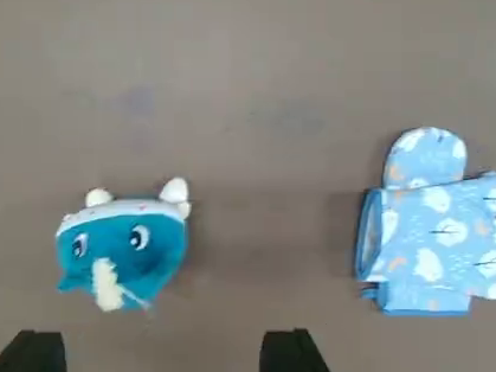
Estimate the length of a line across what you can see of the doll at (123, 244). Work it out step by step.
Actual size ≈ 13.8 cm
Opposite edges: (56, 248), (187, 242)
Apparent size = √((187 − 56)² + (248 − 242)²) = 131 px
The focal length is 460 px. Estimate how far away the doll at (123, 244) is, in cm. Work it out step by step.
Distance = focal length × actual size / apparent size = 460 × 13.8 / 131 = 48.5 cm
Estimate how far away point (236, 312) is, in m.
0.66
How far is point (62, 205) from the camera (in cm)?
62.0
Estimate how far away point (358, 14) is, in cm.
58.7
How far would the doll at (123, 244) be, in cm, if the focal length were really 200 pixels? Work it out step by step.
Distance = focal length × actual size / apparent size = 200 × 13.8 / 131 = 21.1 cm
